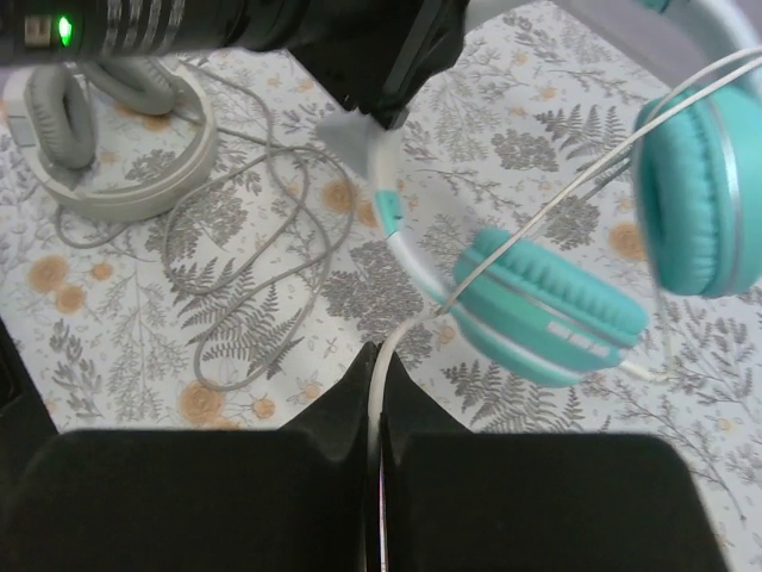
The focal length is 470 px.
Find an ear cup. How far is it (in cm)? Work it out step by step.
Position in the image: (699, 167)
Edges: (697, 103), (697, 294)
Size in pixels = 294 - 103 = 191 px
True size ≈ 7.6 cm
Depth = focal length * true size / size in pixels = 470 * 7.6 / 191 = 18.7 cm
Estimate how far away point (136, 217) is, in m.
0.467
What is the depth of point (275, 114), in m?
0.524
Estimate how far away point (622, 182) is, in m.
0.474
